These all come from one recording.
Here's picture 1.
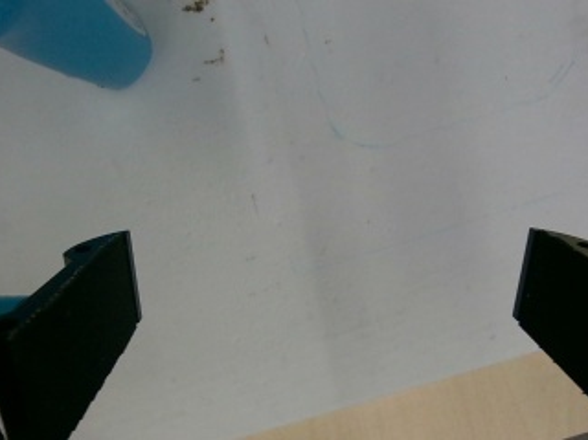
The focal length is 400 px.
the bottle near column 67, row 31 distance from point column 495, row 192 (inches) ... 11.0
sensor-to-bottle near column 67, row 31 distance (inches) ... 5.7
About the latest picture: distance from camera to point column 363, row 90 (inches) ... 10.6
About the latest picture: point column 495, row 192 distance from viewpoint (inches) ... 11.6
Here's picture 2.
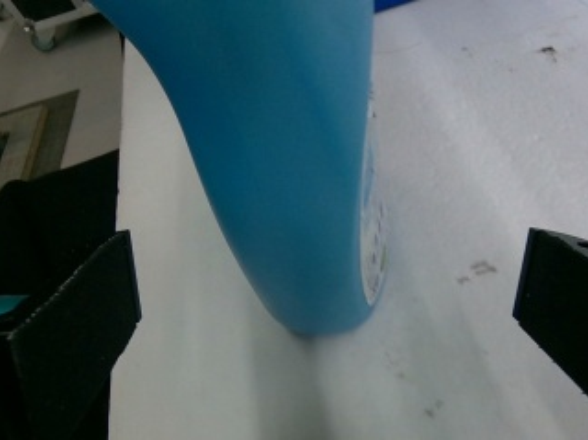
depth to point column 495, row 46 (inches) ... 9.2
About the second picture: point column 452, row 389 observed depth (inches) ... 5.6
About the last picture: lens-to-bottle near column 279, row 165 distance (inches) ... 3.4
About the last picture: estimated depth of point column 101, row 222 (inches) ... 12.3
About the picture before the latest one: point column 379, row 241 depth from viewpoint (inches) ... 11.6
